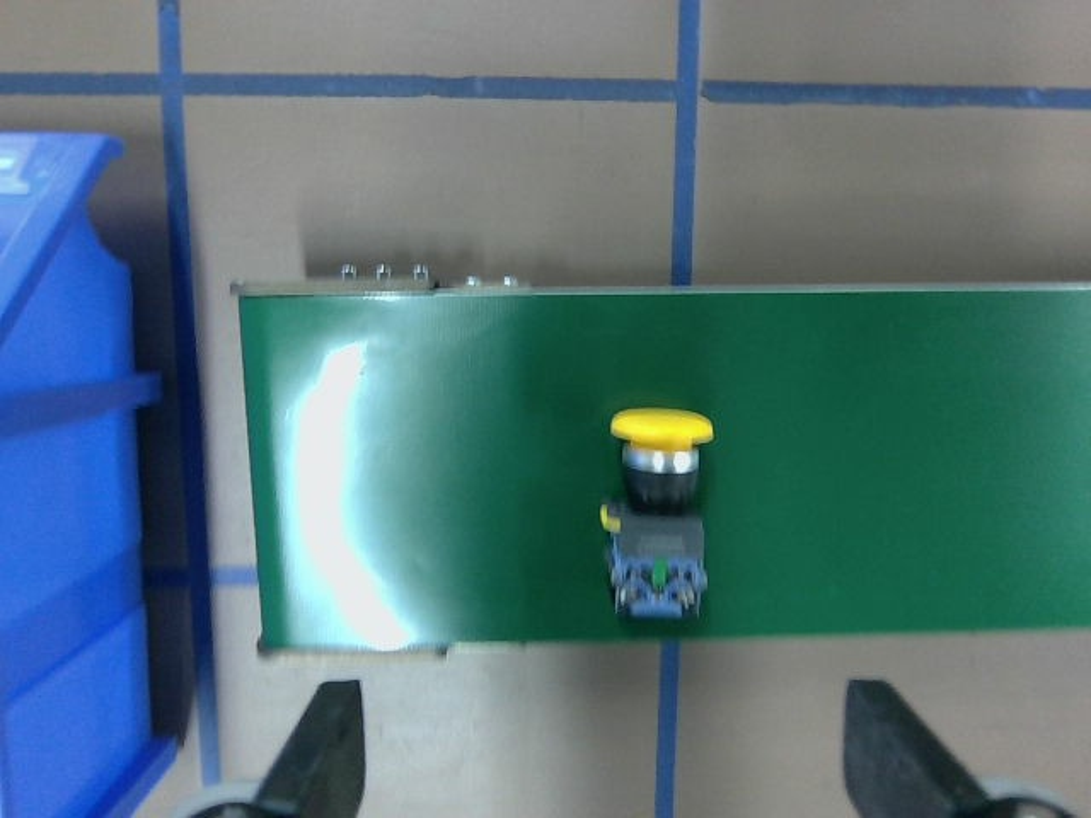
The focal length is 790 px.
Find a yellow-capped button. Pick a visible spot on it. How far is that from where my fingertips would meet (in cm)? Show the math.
Where the fingertips would meet: at (611, 694), depth ~ 16.0 cm
Yellow-capped button: at (665, 430), depth ~ 33.1 cm
Ahead = object depth - fingertip depth = 33.1 - 16.0 = 17.1 cm
Right of the fingertips ~ 3.6 cm
Down from the fingertips ~ -4.9 cm
Straight-line distance = sqrt(ahead**2 + right**2 + down**2) = sqrt(17.1**2 + 3.6**2 + (-4.9)**2) = 18.1 cm
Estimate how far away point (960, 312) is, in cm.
34.3
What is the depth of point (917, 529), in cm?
35.5
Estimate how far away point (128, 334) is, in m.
0.389
